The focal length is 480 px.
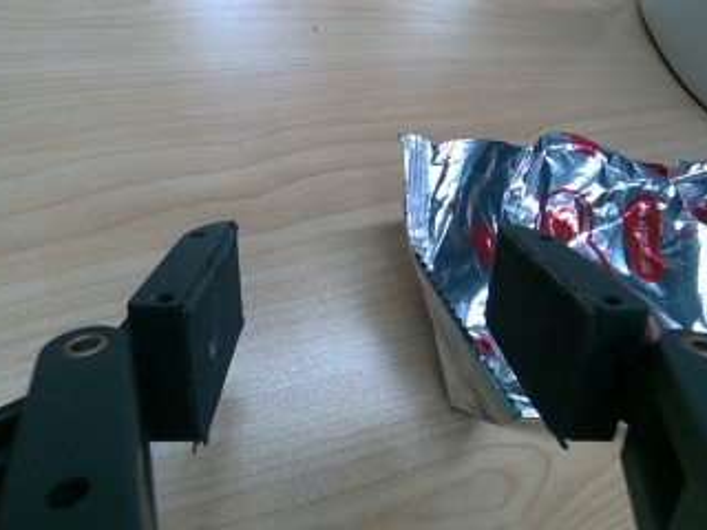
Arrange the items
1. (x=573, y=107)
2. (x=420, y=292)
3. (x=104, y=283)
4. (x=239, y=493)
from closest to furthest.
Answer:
(x=239, y=493) < (x=104, y=283) < (x=420, y=292) < (x=573, y=107)

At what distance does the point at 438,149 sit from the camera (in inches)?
5.93

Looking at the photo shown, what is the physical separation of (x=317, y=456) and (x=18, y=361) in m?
0.08

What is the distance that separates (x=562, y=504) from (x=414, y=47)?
210mm

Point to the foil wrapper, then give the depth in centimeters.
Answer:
[617,232], 17.7 centimeters

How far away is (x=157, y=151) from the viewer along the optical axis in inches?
6.74

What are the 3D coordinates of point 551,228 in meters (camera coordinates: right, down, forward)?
(0.068, -0.013, 0.168)

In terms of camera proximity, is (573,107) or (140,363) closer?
(140,363)

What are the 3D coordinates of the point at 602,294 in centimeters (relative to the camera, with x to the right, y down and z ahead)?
(3.9, 0.5, 7.7)

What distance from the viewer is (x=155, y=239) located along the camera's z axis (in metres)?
0.15

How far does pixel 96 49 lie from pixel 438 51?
16.0 cm

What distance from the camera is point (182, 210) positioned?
0.523ft

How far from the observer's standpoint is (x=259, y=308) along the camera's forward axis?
0.481 ft

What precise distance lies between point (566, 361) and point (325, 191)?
11.7 centimetres

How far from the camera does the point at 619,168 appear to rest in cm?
17.6

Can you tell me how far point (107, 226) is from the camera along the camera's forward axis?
0.492ft

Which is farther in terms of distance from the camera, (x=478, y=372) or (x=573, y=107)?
(x=573, y=107)

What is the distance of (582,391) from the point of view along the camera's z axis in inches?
3.07
